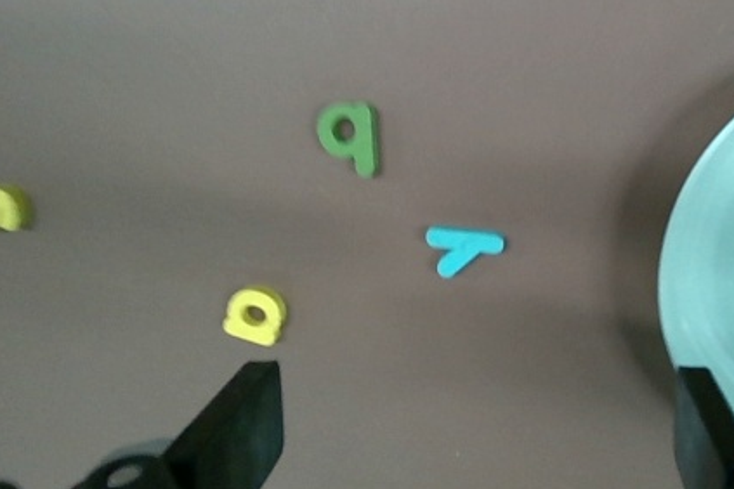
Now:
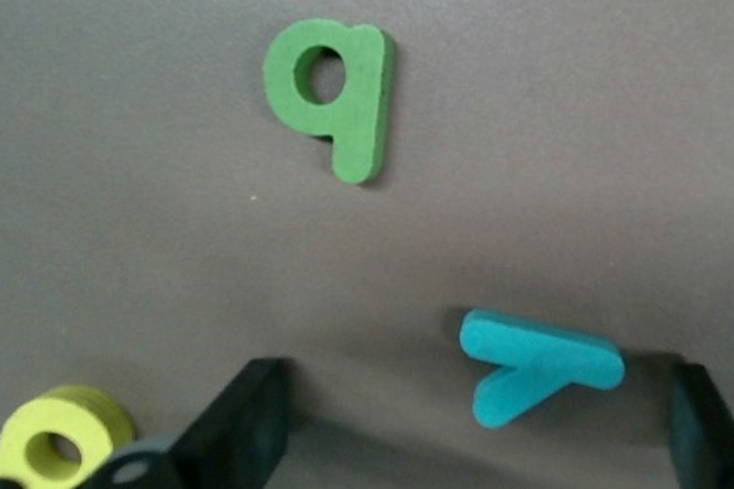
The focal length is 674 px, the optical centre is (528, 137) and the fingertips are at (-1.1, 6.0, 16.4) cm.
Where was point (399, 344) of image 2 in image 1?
[398, 246]
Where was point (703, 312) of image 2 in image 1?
[539, 211]
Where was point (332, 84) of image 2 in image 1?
[349, 133]
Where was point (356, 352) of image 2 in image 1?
[380, 252]
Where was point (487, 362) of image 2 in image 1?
[440, 248]
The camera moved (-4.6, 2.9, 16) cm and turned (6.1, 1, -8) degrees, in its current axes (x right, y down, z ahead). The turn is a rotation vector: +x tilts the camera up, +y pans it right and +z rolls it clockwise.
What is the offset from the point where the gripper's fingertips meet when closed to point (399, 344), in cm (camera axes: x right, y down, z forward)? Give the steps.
Same point in image 1: (398, 246)
Lens distortion: small
With the camera's turn undone = (398, 246) rotated by (-6.1, -1, 8) degrees = (363, 301)
Shift in y = 301 − 344 = -43 px
Pixels from centre = 301 − 137 = 164 px
Depth = (focal length × move down − pixels from centre × move ahead) / shift = (674 × 2.9 − 164 × 16) / (-43) = (1954.6 − 2624) / (-43) = -669.4 / (-43) = 15.6 cm
Right of the camera = (x − centre x) × depth / focal length = (399 − 528) × 15.6 / 674 = -3.0 cm
Down from the camera = (y − centre y) × depth / focal length = (344 − 137) × 15.6 / 674 = 4.8 cm
Offset = (right, down, depth) − fingertips = (-3.0, 4.8, 15.6) − (-1.1, 6.0, 16.4) = (-1.9, -1.2, -0.8) cm
Between the fingers? maybe
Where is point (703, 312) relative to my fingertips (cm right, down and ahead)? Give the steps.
Same point in image 1: (539, 211)
Lens distortion: small
With the camera's turn undone = (539, 211) rotated by (-6.1, -1, 8) degrees = (512, 285)
Shift in x = 512 − 703 = -191 px
Pixels from centre = 512 − 528 = -16 px
Depth = (focal length × move right − pixels from centre × move ahead) / shift = (674 × (-4.6) − (-16) × 16) / (-191) = (-3100.4 − (-256)) / (-191) = -2844.4 / (-191) = 14.9 cm
Right of the camera = (x − centre x) × depth / focal length = (703 − 528) × 14.9 / 674 = 3.9 cm
Down from the camera = (y − centre y) × depth / focal length = (312 − 137) × 14.9 / 674 = 3.9 cm
Offset = (right, down, depth) − fingertips = (3.9, 3.9, 14.9) − (-1.1, 6.0, 16.4) = (5.0, -2.1, -1.5) cm
Between the fingers? no
